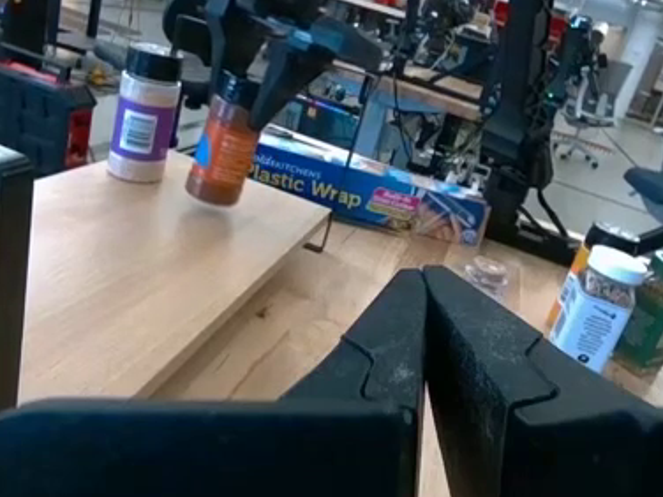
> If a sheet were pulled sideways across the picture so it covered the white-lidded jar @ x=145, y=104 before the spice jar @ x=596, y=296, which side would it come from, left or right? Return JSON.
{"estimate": "left"}
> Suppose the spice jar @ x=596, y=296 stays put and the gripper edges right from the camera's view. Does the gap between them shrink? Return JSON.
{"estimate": "yes"}
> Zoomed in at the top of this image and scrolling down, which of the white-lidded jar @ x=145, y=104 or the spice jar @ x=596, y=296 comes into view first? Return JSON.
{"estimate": "the white-lidded jar"}
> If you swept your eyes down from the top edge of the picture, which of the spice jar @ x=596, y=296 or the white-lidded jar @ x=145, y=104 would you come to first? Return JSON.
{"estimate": "the white-lidded jar"}
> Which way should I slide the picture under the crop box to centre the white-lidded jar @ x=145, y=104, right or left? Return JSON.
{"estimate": "right"}
